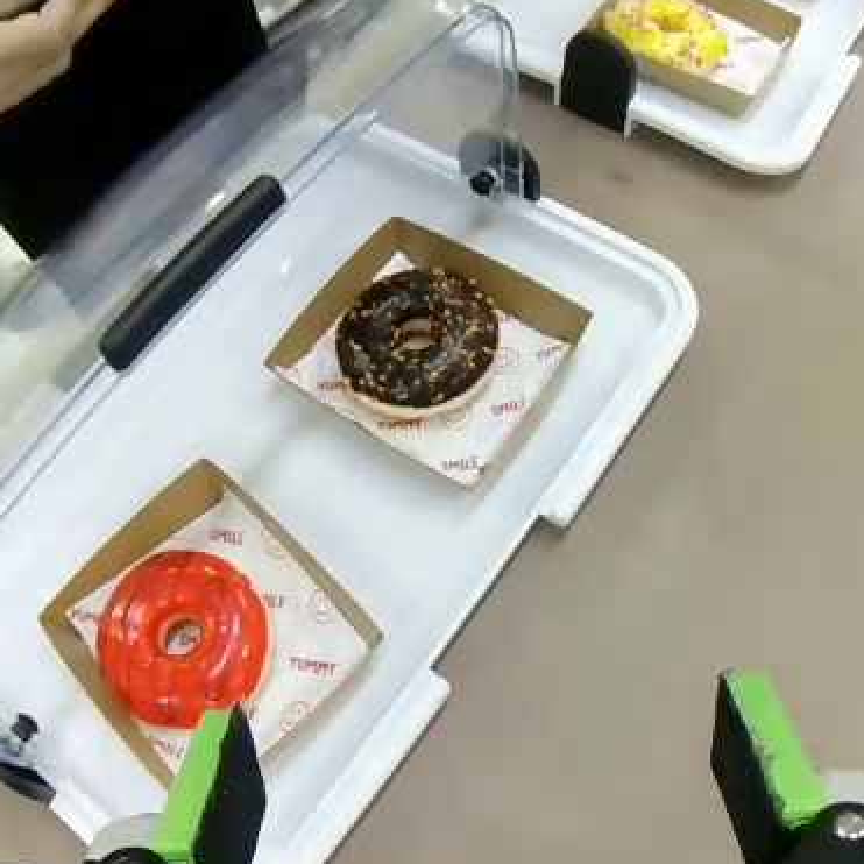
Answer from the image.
**Question:** If the arm carries something sideways from the chocolate donut at column 415, row 336 to the red glazed donut at column 178, row 590, which direction does it move across the picture, left or right?
**Answer:** left

**Question:** Suppose the image is mirrored across its vertical midline. Is the shallow brown cardboard carton at column 203, row 485 then left or right of centre?
**Answer:** right

**Question:** I want a half-size crop that includes the red glazed donut at column 178, row 590. Which half do I discard, left or right?
**Answer:** right

